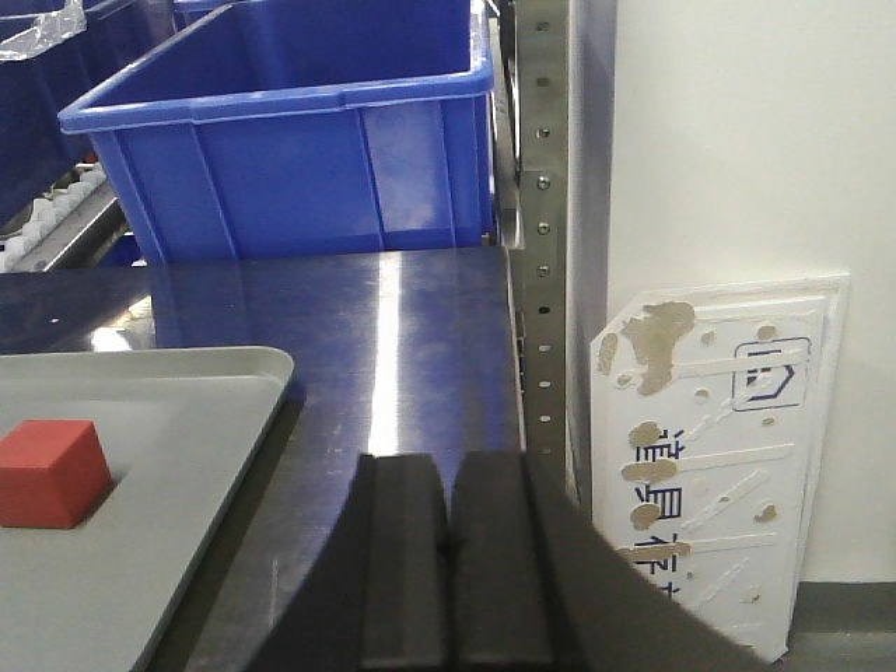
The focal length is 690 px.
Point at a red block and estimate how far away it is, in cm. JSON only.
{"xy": [48, 472], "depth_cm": 29.9}
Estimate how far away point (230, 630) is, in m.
0.27
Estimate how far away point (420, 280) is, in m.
0.54
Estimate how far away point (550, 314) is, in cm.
74.8
